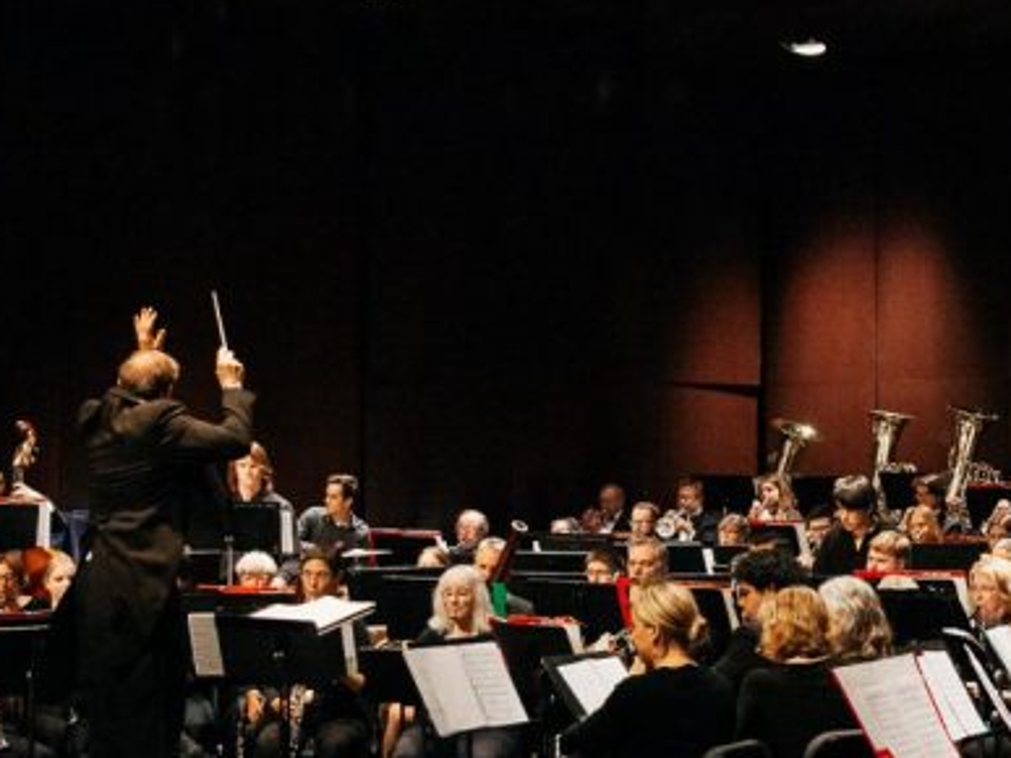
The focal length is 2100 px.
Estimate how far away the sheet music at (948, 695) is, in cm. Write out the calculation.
Edge pixels: (928, 649), (972, 739)
True size: about 27.6 cm
Size in the image = sqrt((972 - 928)^2 + (739 - 649)^2) = 100 px
Distance = focal length * true size / size in the image = 2100 * 27.6 / 100 = 579.6 cm
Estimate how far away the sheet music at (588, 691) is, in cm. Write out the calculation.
Edge pixels: (558, 694), (628, 668)
True size: about 23.5 cm
Size in the image = sqrt((628 - 558)^2 + (694 - 668)^2) = 75 px
Distance = focal length * true size / size in the image = 2100 * 23.5 / 75 = 658.0 cm
